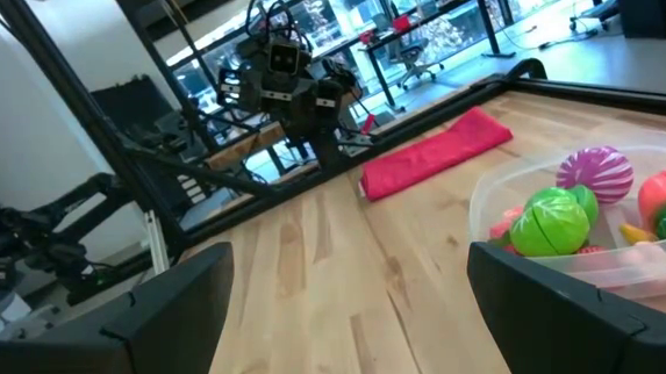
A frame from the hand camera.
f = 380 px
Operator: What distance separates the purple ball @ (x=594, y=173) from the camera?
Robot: 32.0 cm.
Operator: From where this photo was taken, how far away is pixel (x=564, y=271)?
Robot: 26.0 cm.
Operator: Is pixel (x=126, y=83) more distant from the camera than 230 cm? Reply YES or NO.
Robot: YES.
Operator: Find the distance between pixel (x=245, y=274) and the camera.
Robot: 55.7 cm.
